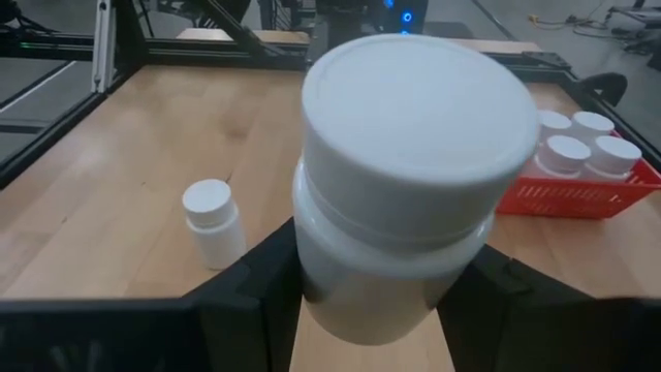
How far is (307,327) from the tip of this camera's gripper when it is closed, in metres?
0.168

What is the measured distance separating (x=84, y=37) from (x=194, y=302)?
0.759 m

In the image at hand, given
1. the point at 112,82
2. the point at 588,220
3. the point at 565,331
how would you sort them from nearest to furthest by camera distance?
1. the point at 565,331
2. the point at 588,220
3. the point at 112,82

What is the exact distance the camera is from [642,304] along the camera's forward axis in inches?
1.51

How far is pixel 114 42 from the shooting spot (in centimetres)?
53.3

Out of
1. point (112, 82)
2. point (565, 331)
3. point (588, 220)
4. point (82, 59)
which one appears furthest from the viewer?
point (82, 59)

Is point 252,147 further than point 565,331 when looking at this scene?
Yes

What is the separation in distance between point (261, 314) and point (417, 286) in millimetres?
30

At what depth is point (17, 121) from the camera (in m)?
2.042

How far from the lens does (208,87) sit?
530 mm

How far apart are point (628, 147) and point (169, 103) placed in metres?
0.543

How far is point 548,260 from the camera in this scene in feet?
0.984

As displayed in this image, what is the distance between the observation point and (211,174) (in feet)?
1.233

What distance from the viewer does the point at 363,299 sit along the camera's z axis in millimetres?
72

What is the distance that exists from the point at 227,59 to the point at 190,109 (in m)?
0.148

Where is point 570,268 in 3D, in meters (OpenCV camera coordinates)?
(0.212, 0.070, 0.294)

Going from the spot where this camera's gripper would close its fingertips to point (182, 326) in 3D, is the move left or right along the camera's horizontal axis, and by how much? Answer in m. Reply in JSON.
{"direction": "left", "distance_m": 0.026}

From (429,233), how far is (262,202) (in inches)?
11.93

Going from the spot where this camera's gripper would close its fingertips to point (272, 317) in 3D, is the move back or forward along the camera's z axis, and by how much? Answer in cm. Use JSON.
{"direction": "back", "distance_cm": 4.1}

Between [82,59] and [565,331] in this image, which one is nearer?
[565,331]

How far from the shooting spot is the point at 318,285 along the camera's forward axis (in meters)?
0.079

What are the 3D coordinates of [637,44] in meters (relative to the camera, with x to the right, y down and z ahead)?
(2.905, -1.350, 3.155)

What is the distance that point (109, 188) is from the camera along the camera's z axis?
0.355m

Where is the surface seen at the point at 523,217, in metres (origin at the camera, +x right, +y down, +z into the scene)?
(0.195, 0.029, 0.337)

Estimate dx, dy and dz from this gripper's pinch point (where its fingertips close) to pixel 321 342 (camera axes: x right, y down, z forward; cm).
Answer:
(-1.6, 9.3, 13.4)

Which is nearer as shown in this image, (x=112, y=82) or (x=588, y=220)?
(x=588, y=220)

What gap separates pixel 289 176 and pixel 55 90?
279.0 centimetres
